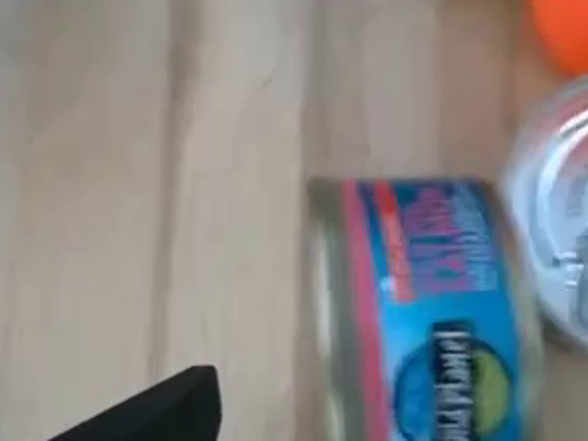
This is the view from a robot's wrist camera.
Comparing the blue-labelled can at pixel (430, 366) with point (189, 380), the object at greater depth is the blue-labelled can at pixel (430, 366).
Comparing point (383, 325) with point (499, 115), the object at greater depth is point (499, 115).
Comparing point (406, 212) with point (460, 44), the object at greater depth is point (460, 44).
Comparing point (442, 95) with point (523, 137), the object at greater depth is point (442, 95).
Measured point to point, point (499, 115) and the blue-labelled can at pixel (430, 366) are eleven centimetres apart.
The distance of point (189, 380) from point (406, 212) is about seven centimetres.
